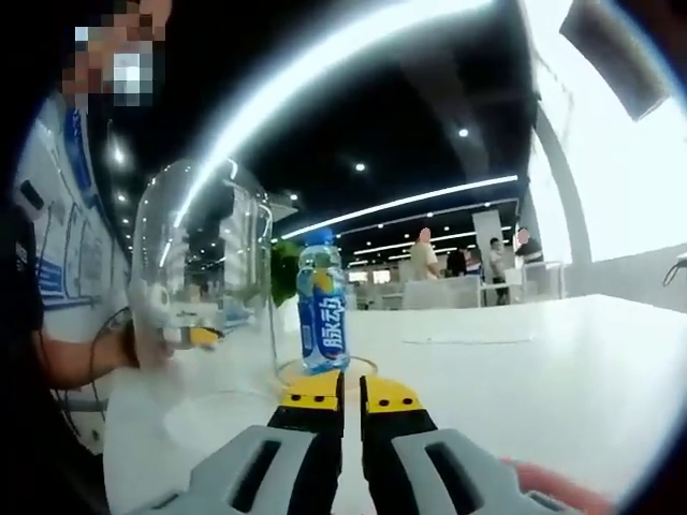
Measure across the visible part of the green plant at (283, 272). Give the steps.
Physical span ≈ 20.1 cm
Opposite edges: (279, 305), (287, 241)
Apparent span = √((287 − 279)² + (305 − 241)²) = 64 px
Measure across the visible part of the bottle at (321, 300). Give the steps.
Physical span ≈ 6.3 cm
Opposite edges: (299, 302), (345, 299)
Apparent span = √((345 − 299)² + (302 − 299)²) = 46 px
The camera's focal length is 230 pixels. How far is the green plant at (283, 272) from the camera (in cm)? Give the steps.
Depth = focal length × physical span / apparent span = 230 × 20.1 / 64 = 72.2 cm
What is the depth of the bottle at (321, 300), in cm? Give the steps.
Depth = focal length × physical span / apparent span = 230 × 6.3 / 46 = 31.5 cm
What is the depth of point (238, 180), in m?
0.179
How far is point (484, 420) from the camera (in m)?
0.145
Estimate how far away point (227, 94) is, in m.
1.585
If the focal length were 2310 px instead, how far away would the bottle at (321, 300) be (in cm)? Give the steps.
Depth = focal length × physical span / apparent span = 2310 × 6.3 / 46 = 316.4 cm
